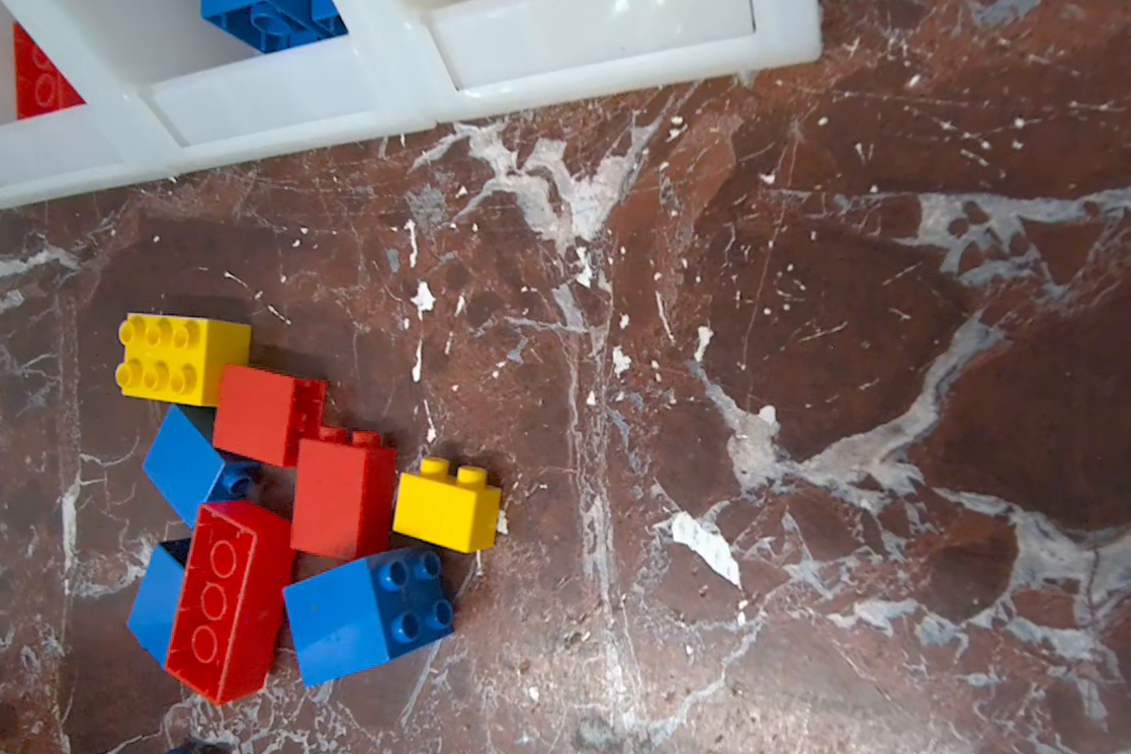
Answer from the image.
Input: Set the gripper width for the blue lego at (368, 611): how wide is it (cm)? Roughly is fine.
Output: The blue lego at (368, 611) is approximately 3 cm in width.
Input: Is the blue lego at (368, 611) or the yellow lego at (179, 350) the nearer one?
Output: Checking the blue lego at (368, 611) against the yellow lego at (179, 350), the one with less depth is the blue lego.
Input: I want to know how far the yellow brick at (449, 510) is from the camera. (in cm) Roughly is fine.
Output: The depth of the yellow brick at (449, 510) is 23 cm.
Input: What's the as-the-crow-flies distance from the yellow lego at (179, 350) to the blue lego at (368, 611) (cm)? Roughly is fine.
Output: Measured point to point, the yellow lego at (179, 350) and the blue lego at (368, 611) are 14 cm apart.
